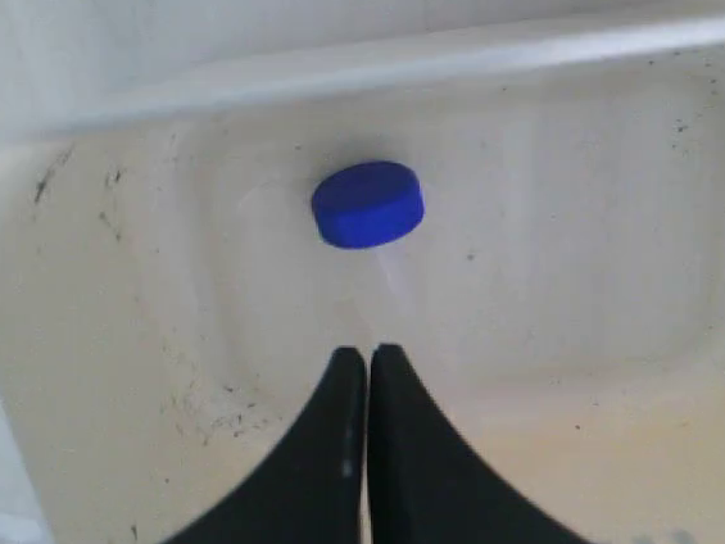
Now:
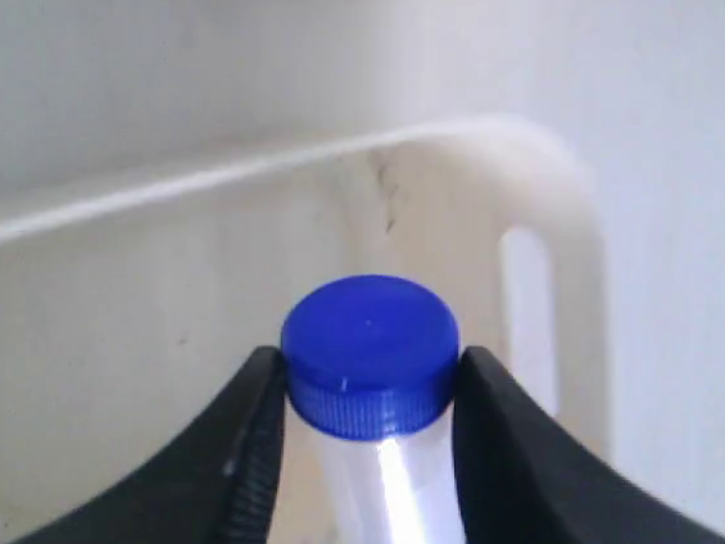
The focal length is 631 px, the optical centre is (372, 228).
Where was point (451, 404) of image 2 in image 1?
on the gripper
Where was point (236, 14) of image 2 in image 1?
out of view
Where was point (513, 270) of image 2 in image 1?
out of view
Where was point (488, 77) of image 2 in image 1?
out of view
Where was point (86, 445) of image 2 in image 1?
hidden
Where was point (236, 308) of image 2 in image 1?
[546, 283]
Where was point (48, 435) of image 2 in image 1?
[309, 382]
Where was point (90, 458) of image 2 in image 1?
hidden
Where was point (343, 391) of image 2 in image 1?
moved
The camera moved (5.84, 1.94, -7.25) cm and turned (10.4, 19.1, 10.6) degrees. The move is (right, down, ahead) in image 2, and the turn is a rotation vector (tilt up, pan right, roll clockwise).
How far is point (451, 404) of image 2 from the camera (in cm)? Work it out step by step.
In image 1: it moves with the camera, so can't triangulate
Estimated depth ≈ 11.7 cm
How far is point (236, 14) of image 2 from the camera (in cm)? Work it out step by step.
In image 1: out of view, so can't triangulate
Estimated depth ≈ 28.3 cm
